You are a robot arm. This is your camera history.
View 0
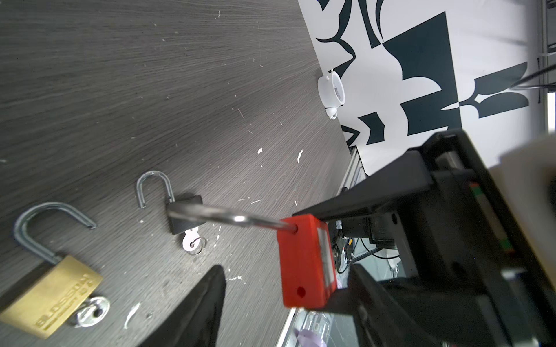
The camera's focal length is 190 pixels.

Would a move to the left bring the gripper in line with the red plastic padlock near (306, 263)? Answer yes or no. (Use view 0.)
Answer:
no
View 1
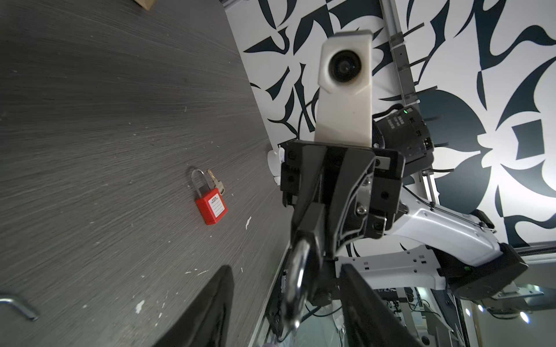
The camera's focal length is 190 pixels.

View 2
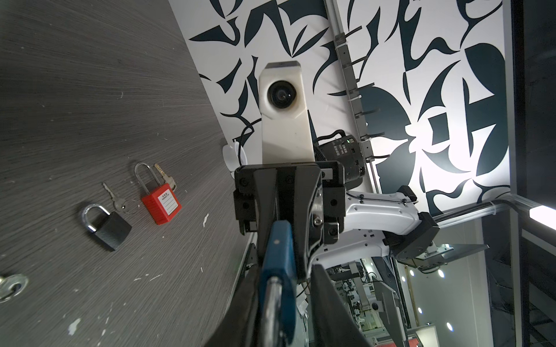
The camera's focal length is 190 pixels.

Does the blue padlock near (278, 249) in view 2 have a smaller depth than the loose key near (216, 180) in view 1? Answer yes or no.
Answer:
yes
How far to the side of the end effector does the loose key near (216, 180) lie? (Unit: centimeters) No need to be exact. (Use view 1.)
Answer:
13 cm left
